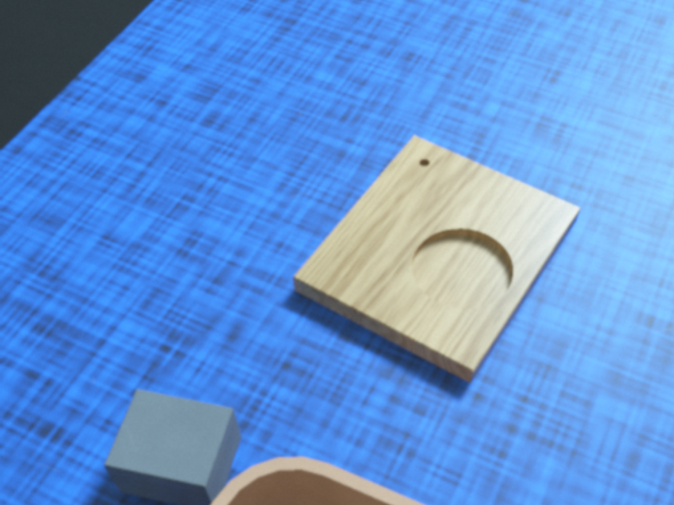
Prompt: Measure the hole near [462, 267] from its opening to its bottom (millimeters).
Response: 4

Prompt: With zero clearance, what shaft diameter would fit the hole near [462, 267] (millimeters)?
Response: 40

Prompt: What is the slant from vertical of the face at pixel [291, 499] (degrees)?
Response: 0

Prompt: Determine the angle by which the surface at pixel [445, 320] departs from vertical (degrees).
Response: 90

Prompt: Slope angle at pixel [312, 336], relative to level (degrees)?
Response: 0

